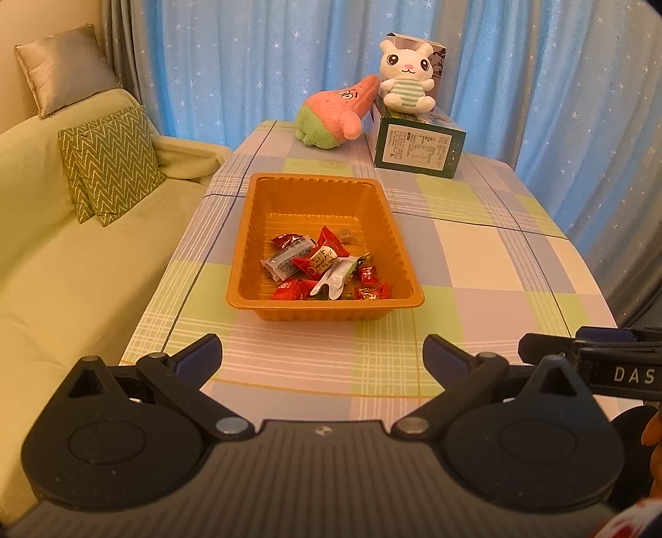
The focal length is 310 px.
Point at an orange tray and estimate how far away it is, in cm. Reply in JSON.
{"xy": [281, 202], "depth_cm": 51.2}
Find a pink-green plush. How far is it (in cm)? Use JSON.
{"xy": [329, 118], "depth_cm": 66.7}
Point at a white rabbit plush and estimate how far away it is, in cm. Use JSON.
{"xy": [405, 70], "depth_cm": 56.9}
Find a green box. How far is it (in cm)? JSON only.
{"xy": [426, 142], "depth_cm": 63.8}
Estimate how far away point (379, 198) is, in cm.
47.6
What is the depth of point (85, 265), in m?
0.807
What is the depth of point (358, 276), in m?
0.429
